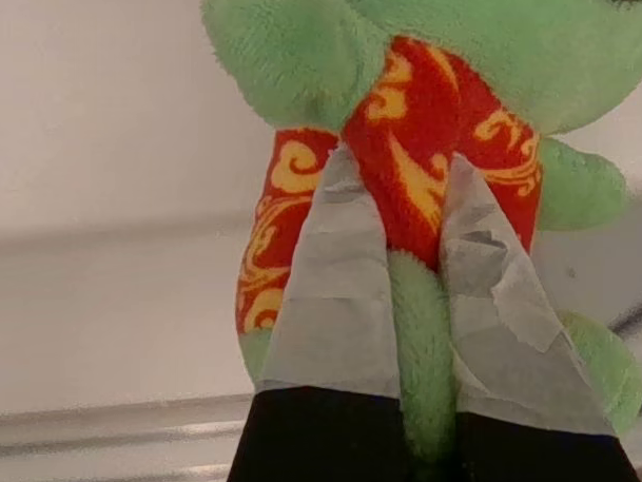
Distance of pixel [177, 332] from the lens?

About 76.7cm from the camera.

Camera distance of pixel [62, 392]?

Depth: 74.6cm.

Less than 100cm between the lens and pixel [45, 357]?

yes

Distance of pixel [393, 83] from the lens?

Roughly 13.1cm.

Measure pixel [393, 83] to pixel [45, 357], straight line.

72.1cm

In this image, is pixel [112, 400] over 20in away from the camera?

yes

